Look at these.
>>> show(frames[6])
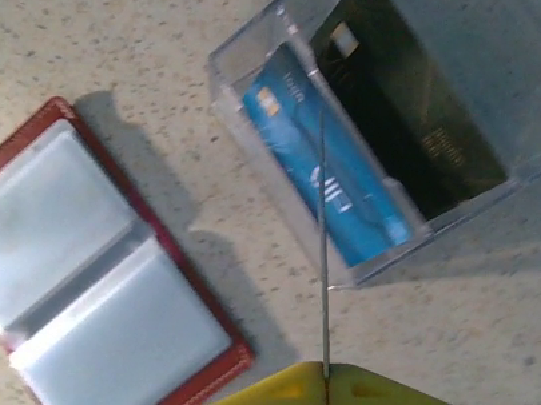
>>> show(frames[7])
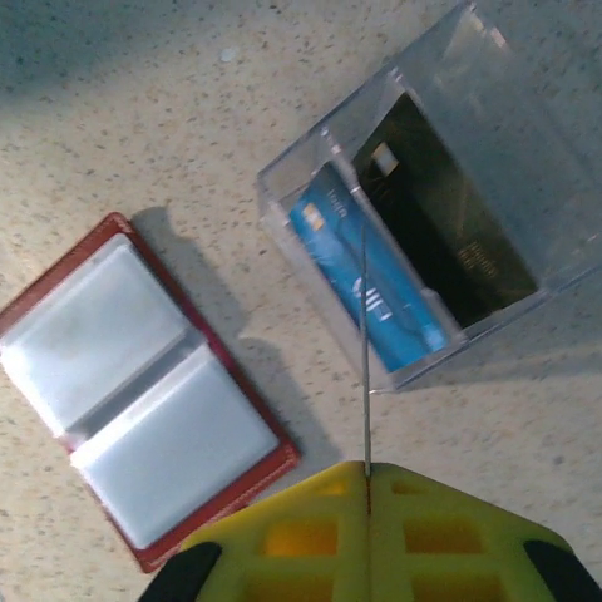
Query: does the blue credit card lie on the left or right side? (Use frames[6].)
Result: right
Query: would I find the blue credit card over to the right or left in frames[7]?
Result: right
